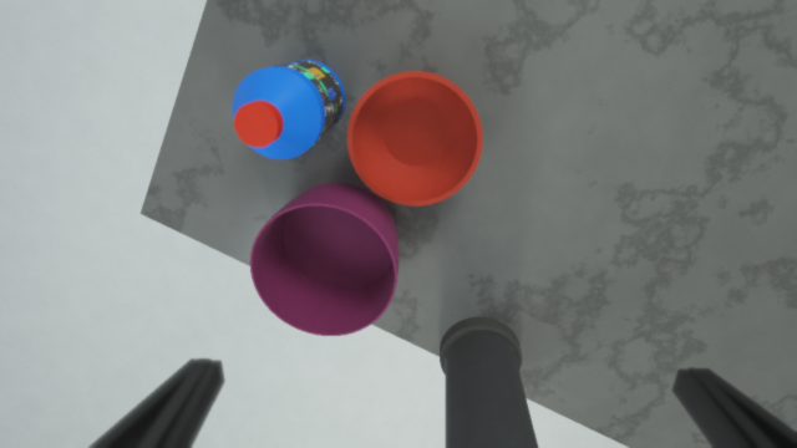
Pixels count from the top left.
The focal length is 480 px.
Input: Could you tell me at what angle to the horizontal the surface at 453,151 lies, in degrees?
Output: around 40 degrees
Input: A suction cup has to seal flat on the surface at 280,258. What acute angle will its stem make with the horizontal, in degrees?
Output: around 7 degrees
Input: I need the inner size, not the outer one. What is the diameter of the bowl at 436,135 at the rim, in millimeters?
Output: around 108 mm
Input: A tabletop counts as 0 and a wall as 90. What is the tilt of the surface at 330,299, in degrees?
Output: around 84 degrees
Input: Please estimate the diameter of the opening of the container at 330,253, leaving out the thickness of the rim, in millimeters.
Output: around 129 mm
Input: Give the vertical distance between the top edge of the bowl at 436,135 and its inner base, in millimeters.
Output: around 39 mm
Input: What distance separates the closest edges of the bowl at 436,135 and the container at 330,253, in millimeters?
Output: around 13 mm
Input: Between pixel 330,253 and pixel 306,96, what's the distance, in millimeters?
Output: around 200 mm
